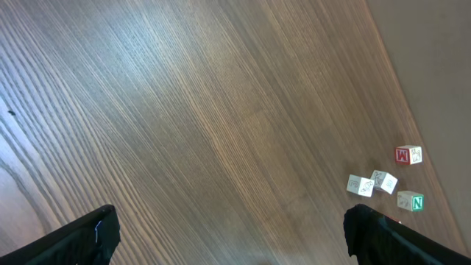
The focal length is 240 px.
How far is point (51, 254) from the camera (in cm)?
6.2
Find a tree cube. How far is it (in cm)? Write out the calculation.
Location: (408, 153)
Edge pixels: (408, 145), (408, 164)
Span in pixels = 164 - 145 = 19 px
Actual span: about 3.6 cm
Depth = focal length * actual span / span in pixels = 240 * 3.6 / 19 = 45.5 cm
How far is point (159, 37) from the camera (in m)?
0.337
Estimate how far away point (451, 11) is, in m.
0.346
